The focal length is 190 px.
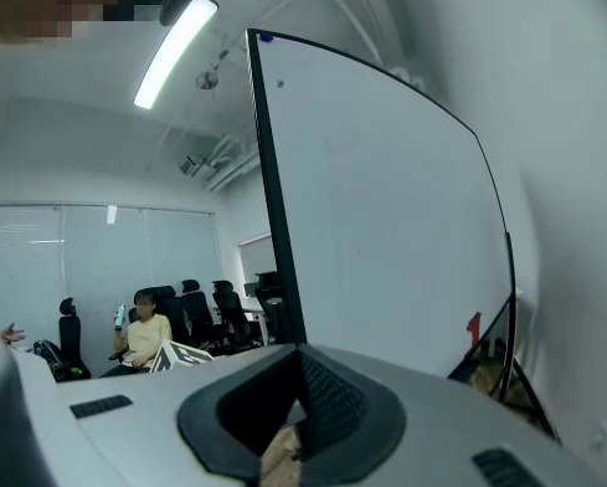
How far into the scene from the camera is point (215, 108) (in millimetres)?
2231

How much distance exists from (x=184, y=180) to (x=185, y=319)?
2.26 metres

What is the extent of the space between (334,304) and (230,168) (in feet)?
9.84

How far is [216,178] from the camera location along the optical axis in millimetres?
2917

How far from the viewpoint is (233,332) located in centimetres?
204.0

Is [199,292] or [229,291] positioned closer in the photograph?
[229,291]

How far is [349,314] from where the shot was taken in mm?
262

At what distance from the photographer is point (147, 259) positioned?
2146 mm

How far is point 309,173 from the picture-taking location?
27.0 cm

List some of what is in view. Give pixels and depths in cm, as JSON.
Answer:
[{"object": "whiteboard", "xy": [379, 215], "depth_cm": 31.7}]

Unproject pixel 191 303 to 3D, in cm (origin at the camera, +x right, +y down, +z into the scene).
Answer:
(-158.7, 84.4, 233.1)

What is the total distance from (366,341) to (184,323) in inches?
104.75

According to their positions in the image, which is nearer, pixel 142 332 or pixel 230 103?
pixel 142 332

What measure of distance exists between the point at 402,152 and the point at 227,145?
2.93 metres

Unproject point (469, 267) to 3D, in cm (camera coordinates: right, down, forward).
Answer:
(49.7, 6.4, 45.6)

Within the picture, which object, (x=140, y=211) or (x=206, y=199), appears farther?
(x=206, y=199)

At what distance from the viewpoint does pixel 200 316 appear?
2.38 metres

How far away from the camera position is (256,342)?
2.10 m
